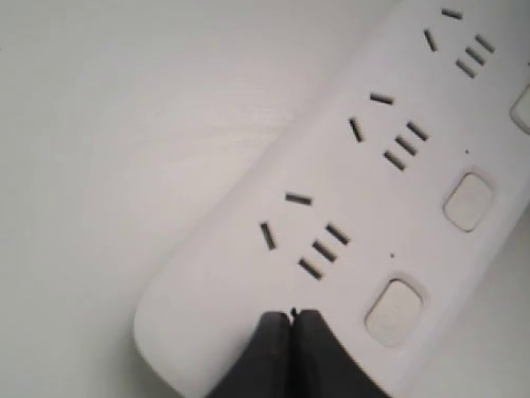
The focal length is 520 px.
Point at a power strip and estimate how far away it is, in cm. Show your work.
Location: (375, 214)
Edges: (309, 114), (483, 272)
Size in pixels = √((483 − 309)² + (272 − 114)²) = 235 px
Real size ≈ 7.0 cm
Distance from the camera = focal length × real size ÷ size in pixels = 520 × 7.0 ÷ 235 = 15.5 cm
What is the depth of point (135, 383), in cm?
14.6
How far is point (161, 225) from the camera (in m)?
0.16
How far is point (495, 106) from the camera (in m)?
0.17
